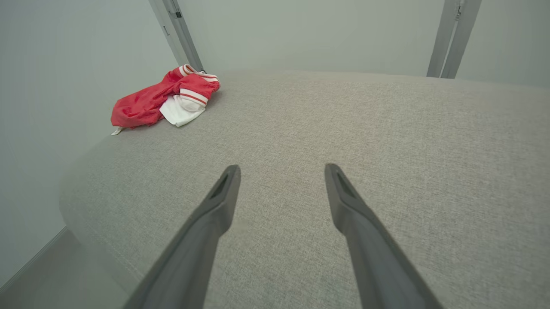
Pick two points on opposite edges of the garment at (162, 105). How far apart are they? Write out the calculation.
Real size ~ 21.0 cm
Edges: (123, 127), (215, 76)
Apparent size = sqrt((215 - 123)**2 + (127 - 76)**2) = 105 px
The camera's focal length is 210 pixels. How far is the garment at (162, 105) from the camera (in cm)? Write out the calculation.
Depth = focal length * real size / apparent size = 210 * 21.0 / 105 = 42.0 cm
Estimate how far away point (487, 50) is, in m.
0.511
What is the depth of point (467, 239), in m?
0.163
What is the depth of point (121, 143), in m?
0.396
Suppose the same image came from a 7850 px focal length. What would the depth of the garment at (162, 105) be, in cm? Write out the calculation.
Depth = focal length * real size / apparent size = 7850 * 21.0 / 105 = 1570.0 cm
